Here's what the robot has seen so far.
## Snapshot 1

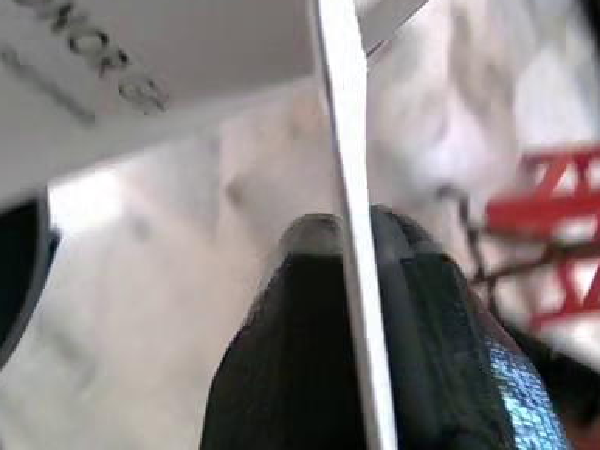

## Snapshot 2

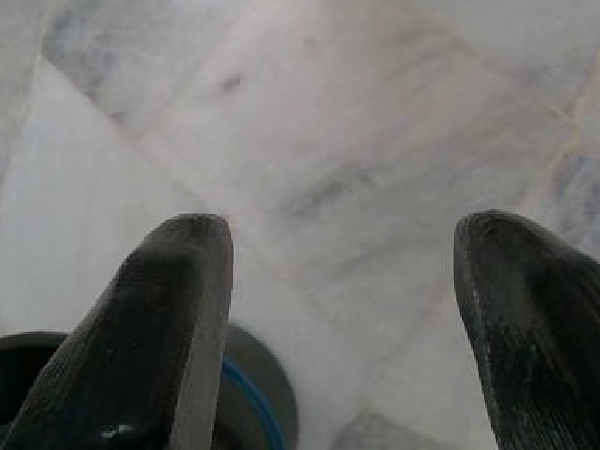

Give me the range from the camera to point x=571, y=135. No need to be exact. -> 0.61 m
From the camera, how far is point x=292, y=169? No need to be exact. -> 0.70 m
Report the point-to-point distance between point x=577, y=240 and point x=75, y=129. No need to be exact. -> 0.59 m
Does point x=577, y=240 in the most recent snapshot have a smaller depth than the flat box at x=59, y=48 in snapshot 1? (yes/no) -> No
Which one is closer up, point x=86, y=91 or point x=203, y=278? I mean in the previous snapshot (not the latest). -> Point x=86, y=91
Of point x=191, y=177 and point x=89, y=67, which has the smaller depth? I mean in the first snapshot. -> Point x=89, y=67
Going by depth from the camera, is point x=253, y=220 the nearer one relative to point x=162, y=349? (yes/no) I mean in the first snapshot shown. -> No
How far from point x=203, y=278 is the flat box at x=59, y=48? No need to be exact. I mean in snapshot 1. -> 0.72 m
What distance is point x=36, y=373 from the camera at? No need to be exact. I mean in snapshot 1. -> 0.66 m
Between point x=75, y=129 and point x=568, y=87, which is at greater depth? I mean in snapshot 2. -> Point x=75, y=129
